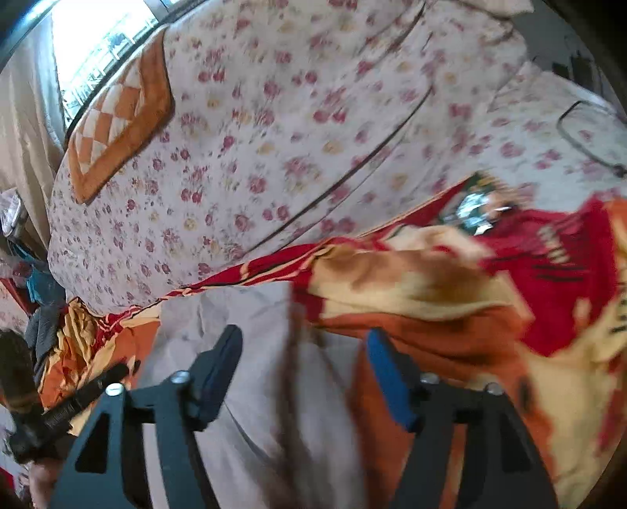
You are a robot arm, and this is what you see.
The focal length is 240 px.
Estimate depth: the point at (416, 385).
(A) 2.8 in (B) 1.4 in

A

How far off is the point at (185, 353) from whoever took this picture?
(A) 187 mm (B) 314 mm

A

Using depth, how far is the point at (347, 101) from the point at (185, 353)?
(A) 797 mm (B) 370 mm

B

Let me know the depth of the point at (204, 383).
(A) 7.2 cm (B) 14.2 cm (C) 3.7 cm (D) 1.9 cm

A

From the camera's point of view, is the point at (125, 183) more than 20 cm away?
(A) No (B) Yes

B

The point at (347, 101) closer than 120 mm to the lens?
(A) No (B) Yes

A

